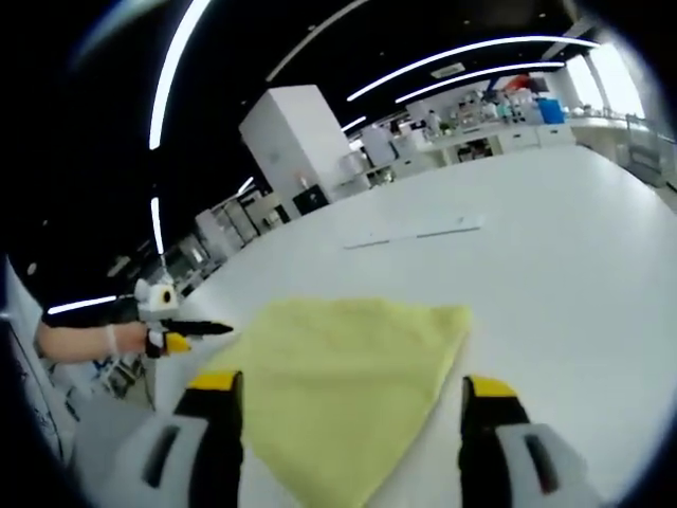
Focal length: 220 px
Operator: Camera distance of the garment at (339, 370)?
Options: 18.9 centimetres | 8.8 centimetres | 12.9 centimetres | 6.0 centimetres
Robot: 18.9 centimetres
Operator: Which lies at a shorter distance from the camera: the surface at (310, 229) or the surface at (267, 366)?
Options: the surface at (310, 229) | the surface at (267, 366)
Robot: the surface at (267, 366)
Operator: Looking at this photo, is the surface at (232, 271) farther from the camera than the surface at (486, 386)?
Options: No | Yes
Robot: Yes
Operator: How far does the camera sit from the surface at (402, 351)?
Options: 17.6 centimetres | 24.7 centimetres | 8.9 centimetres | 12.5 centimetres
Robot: 17.6 centimetres
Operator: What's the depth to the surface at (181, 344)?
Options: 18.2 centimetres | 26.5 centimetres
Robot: 26.5 centimetres
